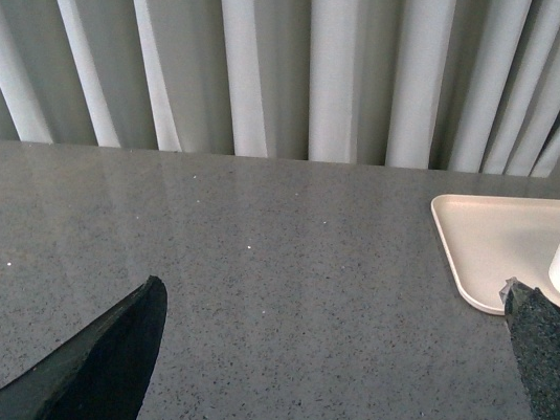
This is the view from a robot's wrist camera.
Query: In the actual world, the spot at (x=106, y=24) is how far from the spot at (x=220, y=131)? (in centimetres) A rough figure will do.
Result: The actual distance between the spot at (x=106, y=24) and the spot at (x=220, y=131) is close to 24 centimeters.
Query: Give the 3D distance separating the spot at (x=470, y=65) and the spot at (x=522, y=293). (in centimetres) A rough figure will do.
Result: The direct distance between the spot at (x=470, y=65) and the spot at (x=522, y=293) works out to 60 centimeters.
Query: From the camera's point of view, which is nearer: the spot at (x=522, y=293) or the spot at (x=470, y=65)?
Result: Measured from the camera, the closer of the spot at (x=522, y=293) and the spot at (x=470, y=65) is the spot at (x=522, y=293).
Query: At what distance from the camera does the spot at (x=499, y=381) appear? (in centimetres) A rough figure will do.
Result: From the viewpoint of this photo, the spot at (x=499, y=381) is 35 centimeters away.
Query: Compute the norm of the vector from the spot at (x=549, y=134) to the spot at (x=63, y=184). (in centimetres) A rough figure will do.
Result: The spot at (x=549, y=134) and the spot at (x=63, y=184) sit about 75 centimeters from each other.
